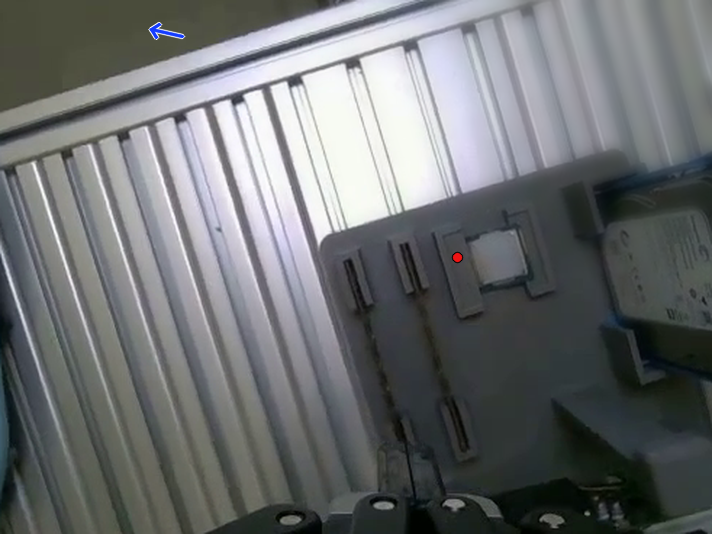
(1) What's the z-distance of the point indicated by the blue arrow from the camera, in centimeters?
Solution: 105.1 cm.
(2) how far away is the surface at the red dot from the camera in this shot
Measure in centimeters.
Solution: 36.0 cm.
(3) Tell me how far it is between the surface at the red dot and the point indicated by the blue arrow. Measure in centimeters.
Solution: 92.0 cm.
